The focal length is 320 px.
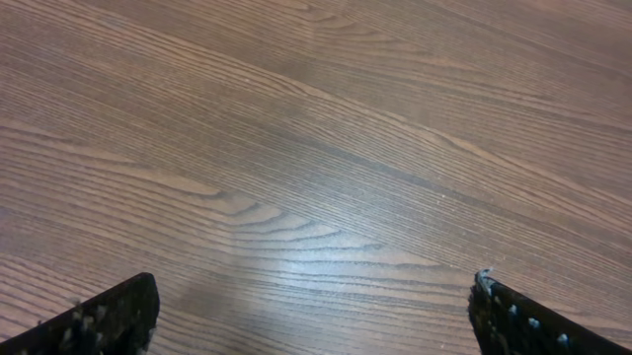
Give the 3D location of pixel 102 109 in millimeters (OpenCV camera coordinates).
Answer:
(-234, -74, 346)

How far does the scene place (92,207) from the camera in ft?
1.03

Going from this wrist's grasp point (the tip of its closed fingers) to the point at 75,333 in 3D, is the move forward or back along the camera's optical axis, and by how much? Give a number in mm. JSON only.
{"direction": "back", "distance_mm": 31}

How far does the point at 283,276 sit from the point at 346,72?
26.3cm

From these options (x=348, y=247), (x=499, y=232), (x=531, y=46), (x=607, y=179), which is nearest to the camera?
(x=348, y=247)

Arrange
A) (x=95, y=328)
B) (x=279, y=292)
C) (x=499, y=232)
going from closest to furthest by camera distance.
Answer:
(x=95, y=328), (x=279, y=292), (x=499, y=232)

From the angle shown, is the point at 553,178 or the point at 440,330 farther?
the point at 553,178

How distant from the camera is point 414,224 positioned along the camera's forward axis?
366 mm

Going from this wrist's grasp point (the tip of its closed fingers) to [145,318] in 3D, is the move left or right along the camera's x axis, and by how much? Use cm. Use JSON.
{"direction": "left", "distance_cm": 4.7}

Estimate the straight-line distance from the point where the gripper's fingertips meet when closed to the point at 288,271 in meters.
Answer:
0.24

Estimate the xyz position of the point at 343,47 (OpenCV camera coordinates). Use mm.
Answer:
(35, -174, 427)

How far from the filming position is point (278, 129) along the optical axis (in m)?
0.37

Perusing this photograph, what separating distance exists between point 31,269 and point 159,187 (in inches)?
5.07

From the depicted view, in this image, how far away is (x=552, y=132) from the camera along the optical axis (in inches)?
17.41

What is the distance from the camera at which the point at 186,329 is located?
29.6 cm

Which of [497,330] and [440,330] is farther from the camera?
[440,330]

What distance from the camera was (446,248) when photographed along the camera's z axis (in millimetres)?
364

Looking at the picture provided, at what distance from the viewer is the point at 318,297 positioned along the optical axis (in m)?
0.32

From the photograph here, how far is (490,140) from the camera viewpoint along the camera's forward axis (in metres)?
0.42

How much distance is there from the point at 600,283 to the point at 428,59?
0.35 m

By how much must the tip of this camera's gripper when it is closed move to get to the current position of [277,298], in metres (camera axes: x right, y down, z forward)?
(-0.038, 0.086, 0.222)

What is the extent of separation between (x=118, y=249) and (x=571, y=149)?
57.0 cm

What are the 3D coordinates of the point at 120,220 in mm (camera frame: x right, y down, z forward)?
(-194, 42, 315)

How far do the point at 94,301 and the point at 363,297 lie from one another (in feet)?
0.96

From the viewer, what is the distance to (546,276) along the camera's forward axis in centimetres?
37.3

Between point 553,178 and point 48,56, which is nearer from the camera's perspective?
point 48,56

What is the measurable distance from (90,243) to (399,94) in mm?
385
